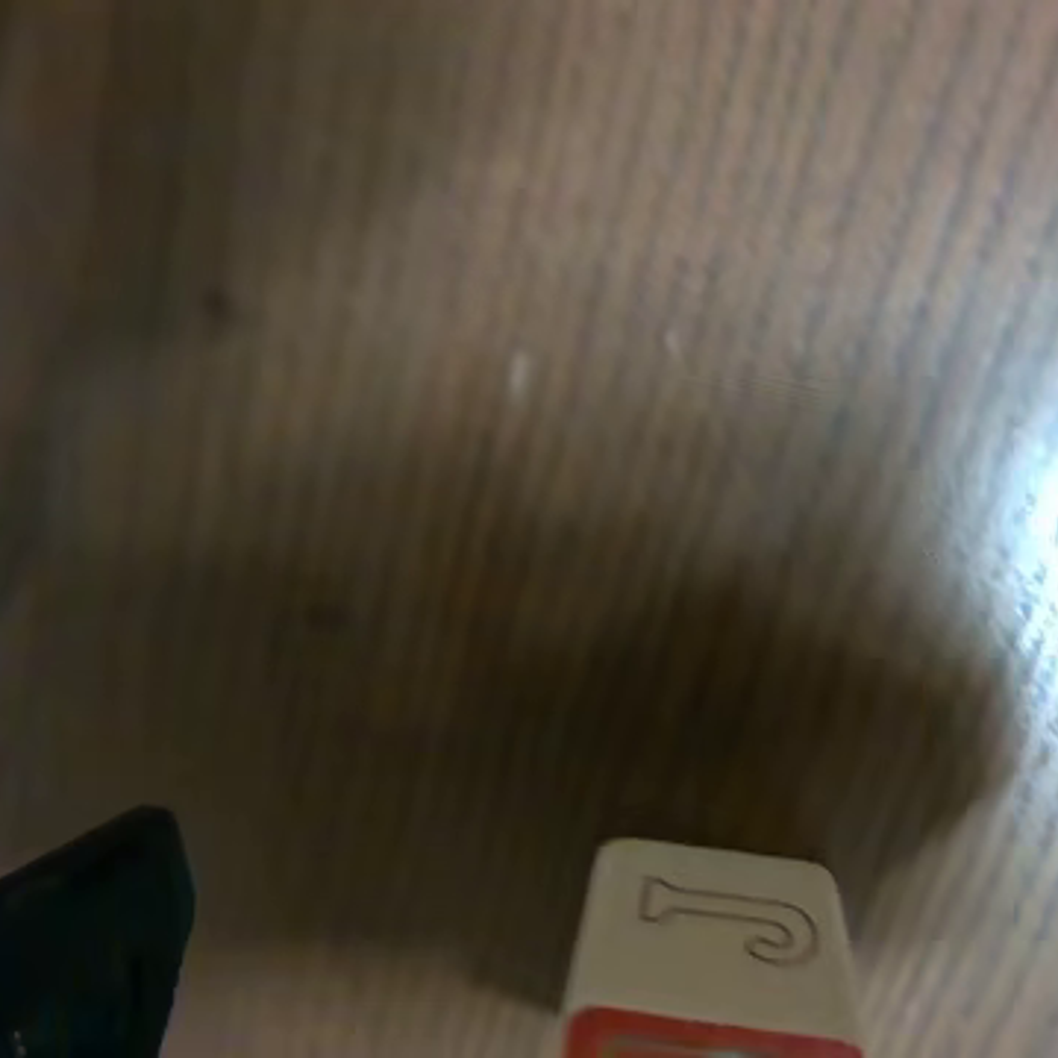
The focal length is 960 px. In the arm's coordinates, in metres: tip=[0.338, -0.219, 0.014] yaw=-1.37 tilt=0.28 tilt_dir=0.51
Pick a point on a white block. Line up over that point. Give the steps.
White block: at (712, 950)
Spot straight below the gripper: (651, 778)
Offset right in the picture ≈ 0.008 m
Offset up in the picture ≈ -0.011 m
Picture right, in the arm's axes = (cos(yaw), sin(yaw)) = (cos(-1.37), sin(-1.37)) = (0.199, -0.980)
Picture up, in the arm's axes = (-sin(yaw), cos(yaw)) = (0.980, 0.199)
Move = offset right × picture right + offset up × picture up = 0.008 × (0.199, -0.980) + (-0.011) × (0.980, 0.199) = (-0.009, -0.010) m
Goal = tip + move = (0.338, -0.219) + (-0.009, -0.010) = (0.329, -0.229) m
Distance to move = √((-0.009)² + (-0.010)²) = 0.013 m
Already lined up (within 0.02 m)? 0.013 < 0.02, so yes
